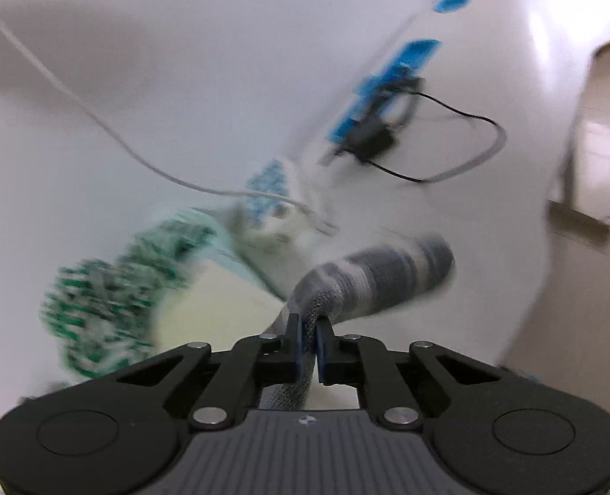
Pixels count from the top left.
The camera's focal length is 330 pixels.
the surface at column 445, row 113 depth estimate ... 0.41 m
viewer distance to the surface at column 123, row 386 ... 0.06 m
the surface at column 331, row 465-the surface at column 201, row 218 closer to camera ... the surface at column 331, row 465
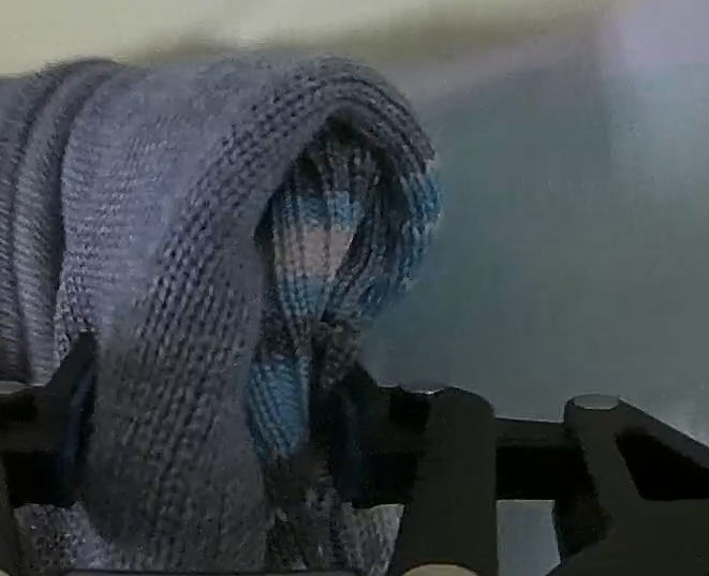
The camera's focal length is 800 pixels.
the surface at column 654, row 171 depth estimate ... 0.15 m
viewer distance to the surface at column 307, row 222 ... 0.12 m
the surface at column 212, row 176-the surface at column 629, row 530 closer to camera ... the surface at column 629, row 530
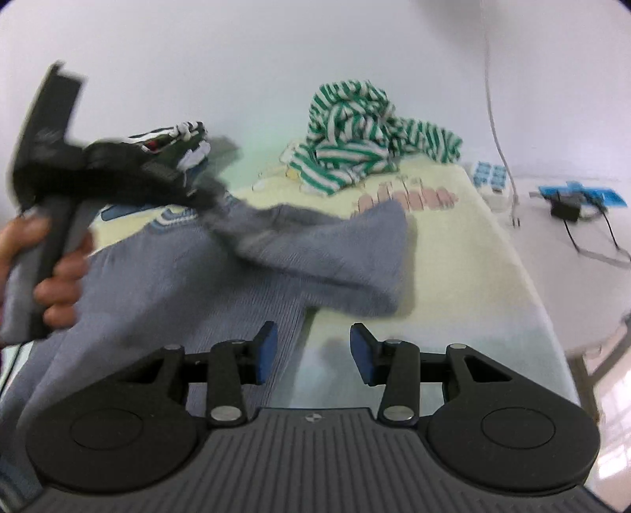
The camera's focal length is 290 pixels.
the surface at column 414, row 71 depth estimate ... 0.51 m
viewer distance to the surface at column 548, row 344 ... 0.16 m
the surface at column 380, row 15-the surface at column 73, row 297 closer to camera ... the surface at column 73, row 297
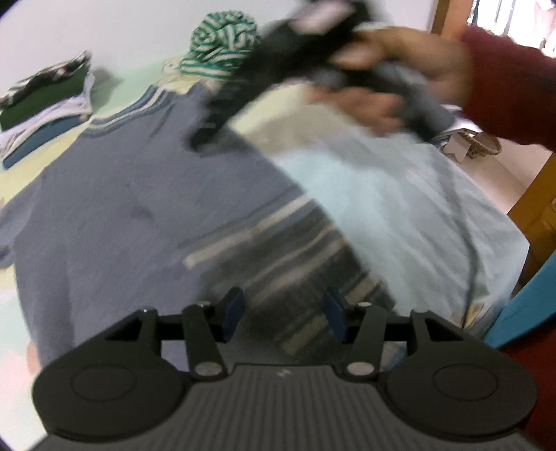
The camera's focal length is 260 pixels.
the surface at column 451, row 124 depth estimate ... 0.15 m
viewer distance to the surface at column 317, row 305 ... 0.16 m
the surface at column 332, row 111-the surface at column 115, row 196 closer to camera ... the surface at column 115, row 196
